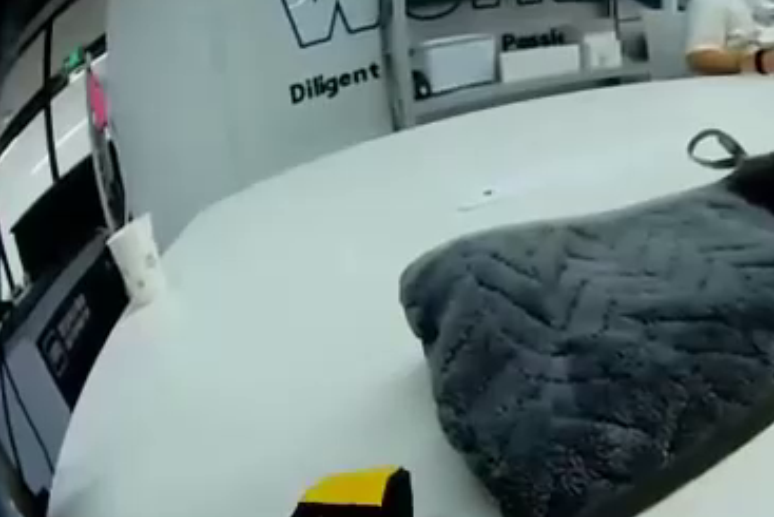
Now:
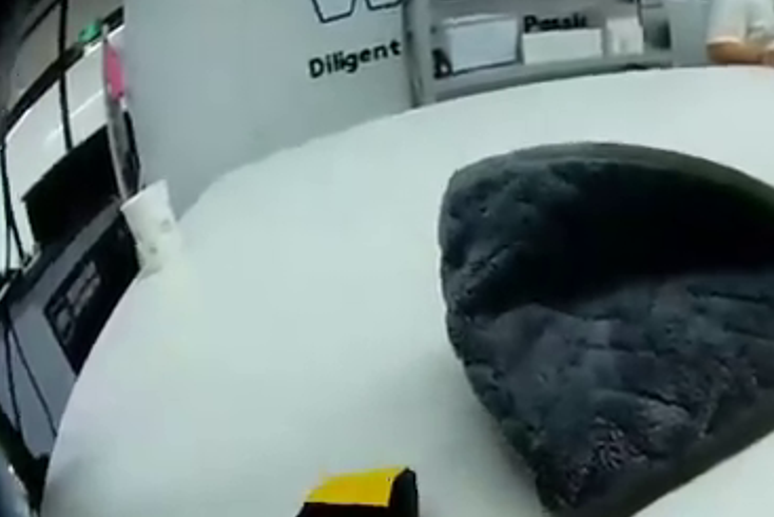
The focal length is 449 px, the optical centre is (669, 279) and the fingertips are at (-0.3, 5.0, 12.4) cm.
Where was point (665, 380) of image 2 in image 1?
[621, 404]
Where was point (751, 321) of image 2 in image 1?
[704, 339]
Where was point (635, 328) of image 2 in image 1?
[589, 357]
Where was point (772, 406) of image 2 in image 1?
[738, 418]
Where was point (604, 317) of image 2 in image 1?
[561, 353]
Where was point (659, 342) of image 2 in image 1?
[612, 368]
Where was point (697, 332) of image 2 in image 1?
[648, 354]
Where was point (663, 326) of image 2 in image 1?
[615, 350]
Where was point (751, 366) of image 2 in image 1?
[707, 380]
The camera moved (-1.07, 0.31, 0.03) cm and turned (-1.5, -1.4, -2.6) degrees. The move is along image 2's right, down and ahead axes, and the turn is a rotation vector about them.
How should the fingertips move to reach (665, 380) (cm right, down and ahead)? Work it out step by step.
In image 1: (621, 404)
Lens distortion: small
Corrected for the turn = (621, 404) rotated by (1.5, 1.4, 2.6) degrees = (627, 389)
Parallax in x = 627 - 665 = -38 px
Pixels from centre = 627 - 669 = -42 px
Depth = (focal length · move right - pixels from centre · move ahead) / parallax = (449 · (-1.07) - (-42) · 0.03) / (-38) = (-480.43 - (-1.26)) / (-38) = -479.17 / (-38) = 12.6 cm
Right of the camera = (x - centre x) · depth / focal length = (665 - 669) · 12.6 / 449 = -0.1 cm
Down from the camera = (y - centre y) · depth / focal length = (380 - 279) · 12.6 / 449 = 2.8 cm
Offset = (right, down, depth) - fingertips = (-0.1, 2.8, 12.6) - (-0.3, 5.0, 12.4) = (0.2, -2.2, 0.2) cm
Would closing now pinch that exact spot? no
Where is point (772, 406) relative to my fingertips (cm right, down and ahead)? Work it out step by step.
In image 1: (738, 418)
Lens distortion: too large to triangulate
Depth by eye ≈ 14.8 cm
Right of the camera ≈ 3.6 cm
Down from the camera ≈ 4.4 cm
Offset = (right, down, depth) - fingertips = (3.6, 4.4, 14.8) - (-0.3, 5.0, 12.4) = (3.9, -0.6, 2.4) cm
Would closing now pinch that exact spot? no
